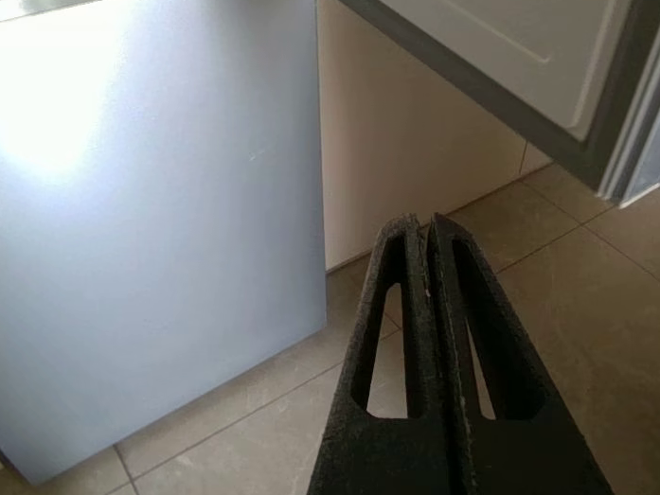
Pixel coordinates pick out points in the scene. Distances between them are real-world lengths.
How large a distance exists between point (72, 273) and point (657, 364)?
3.622ft

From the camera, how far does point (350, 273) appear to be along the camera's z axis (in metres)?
1.387

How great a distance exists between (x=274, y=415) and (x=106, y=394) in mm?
309

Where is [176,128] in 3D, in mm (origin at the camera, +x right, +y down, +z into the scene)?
(-198, -156, 816)

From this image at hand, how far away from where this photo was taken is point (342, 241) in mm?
1295

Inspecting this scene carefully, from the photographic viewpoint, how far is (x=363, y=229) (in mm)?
1309

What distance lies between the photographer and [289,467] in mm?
1107

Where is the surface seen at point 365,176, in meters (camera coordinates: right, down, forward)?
(0.072, -0.141, 1.217)

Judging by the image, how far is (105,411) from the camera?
1.056 meters

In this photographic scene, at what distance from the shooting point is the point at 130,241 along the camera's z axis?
2.881 ft

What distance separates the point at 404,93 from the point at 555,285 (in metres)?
0.583

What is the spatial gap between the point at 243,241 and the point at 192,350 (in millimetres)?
230

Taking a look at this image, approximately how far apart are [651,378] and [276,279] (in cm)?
77.7

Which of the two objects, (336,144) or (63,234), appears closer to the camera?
(63,234)

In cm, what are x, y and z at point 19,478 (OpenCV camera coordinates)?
(-54.1, 40.4, 110.8)

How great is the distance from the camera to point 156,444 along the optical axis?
1.144m

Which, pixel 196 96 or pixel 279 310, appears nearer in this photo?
pixel 196 96

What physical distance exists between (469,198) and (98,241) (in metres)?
0.898

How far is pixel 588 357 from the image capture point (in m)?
1.242

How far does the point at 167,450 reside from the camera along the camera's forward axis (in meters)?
1.138

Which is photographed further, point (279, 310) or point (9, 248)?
point (279, 310)
